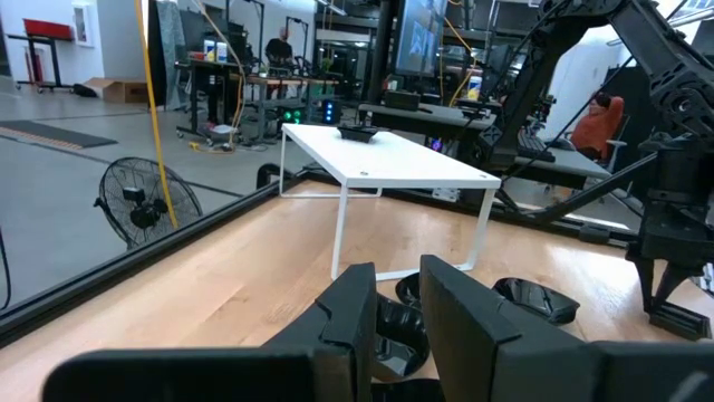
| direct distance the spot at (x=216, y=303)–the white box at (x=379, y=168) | 23 cm. |
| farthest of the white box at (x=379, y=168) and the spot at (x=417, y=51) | The spot at (x=417, y=51). |
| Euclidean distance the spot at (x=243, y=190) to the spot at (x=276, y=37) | 232 cm. |
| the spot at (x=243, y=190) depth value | 295 cm. |
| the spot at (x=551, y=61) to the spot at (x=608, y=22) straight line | 10 cm. |
